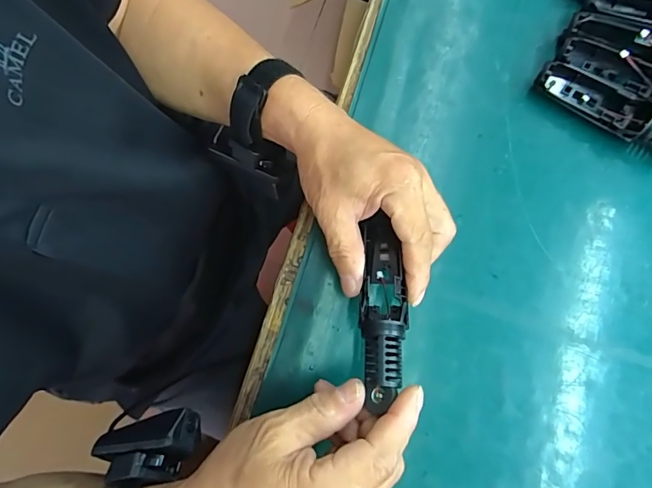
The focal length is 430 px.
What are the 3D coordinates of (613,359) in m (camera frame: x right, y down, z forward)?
(0.210, 0.084, 0.320)

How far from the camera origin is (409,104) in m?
0.355

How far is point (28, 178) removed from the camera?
8.18 inches

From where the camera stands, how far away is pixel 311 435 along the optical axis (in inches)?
9.95

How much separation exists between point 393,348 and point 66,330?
21.5 cm

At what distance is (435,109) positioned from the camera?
0.355m

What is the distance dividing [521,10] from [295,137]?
0.247m

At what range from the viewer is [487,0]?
0.372 m

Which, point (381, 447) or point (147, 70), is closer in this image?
point (381, 447)

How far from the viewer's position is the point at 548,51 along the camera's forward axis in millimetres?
360

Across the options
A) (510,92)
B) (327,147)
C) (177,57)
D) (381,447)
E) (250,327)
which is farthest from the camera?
(250,327)

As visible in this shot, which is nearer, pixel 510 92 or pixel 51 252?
pixel 51 252

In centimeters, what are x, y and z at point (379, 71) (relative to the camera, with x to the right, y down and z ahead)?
(4.6, -14.8, 35.9)

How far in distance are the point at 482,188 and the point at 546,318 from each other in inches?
4.26

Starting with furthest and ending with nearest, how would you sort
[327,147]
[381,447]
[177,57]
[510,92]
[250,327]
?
[250,327], [510,92], [177,57], [327,147], [381,447]

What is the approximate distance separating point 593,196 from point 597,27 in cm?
13.8

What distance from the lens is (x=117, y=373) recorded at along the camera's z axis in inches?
16.35

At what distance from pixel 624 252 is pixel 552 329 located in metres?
0.083

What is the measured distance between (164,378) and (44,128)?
0.317 meters

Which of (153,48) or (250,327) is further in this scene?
(250,327)

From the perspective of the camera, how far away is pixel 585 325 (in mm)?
324

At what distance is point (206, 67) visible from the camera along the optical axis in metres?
0.314

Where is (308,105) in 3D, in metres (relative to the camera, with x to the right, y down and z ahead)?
(-0.012, -0.096, 0.290)
